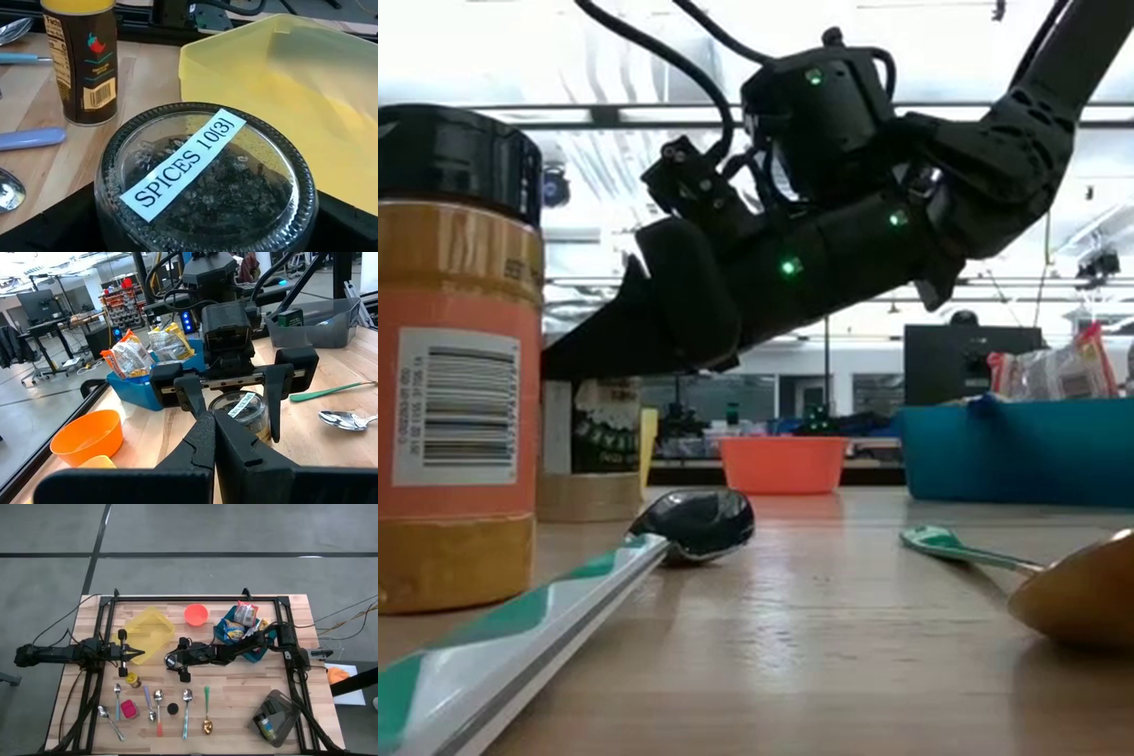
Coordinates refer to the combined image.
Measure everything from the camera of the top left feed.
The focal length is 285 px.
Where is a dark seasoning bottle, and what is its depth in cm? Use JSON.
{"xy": [78, 52], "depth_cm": 20.3}
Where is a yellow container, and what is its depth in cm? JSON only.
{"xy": [344, 109], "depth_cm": 30.6}
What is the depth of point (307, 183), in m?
0.073
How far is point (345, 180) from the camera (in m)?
0.169
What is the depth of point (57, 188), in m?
0.196
